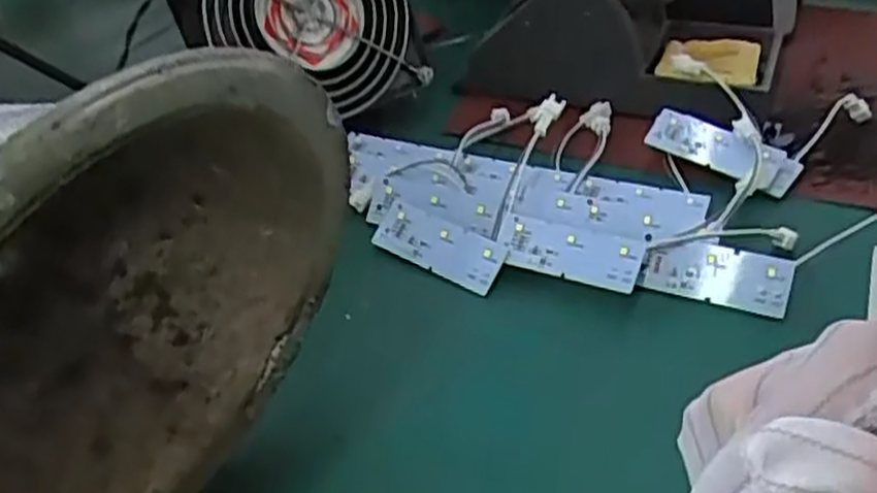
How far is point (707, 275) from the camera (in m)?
0.348
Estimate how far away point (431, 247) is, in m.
0.381
